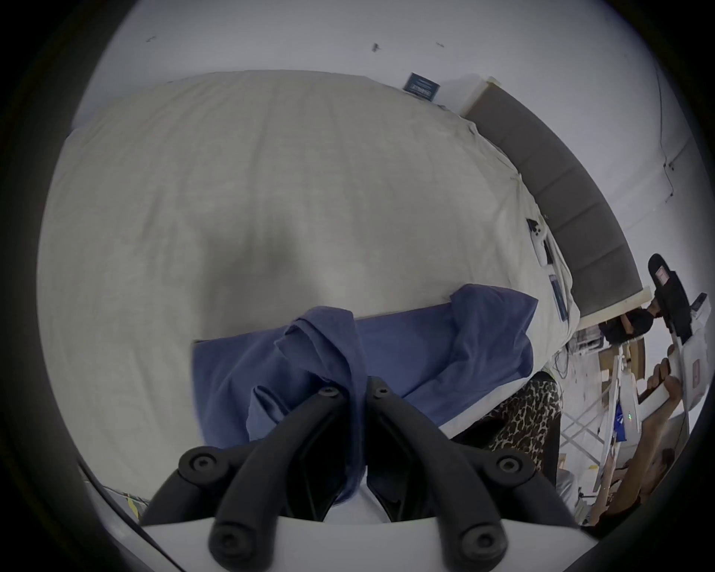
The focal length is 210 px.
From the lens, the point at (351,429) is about 0.09 meters away.
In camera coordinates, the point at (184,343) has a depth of 0.16 meters.
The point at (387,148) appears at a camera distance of 0.38 meters.
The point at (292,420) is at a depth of 0.07 meters.
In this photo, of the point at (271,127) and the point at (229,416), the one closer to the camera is the point at (229,416).
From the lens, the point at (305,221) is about 0.25 meters away.
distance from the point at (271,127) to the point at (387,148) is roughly 0.24 meters
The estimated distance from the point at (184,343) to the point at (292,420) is 0.17 meters.
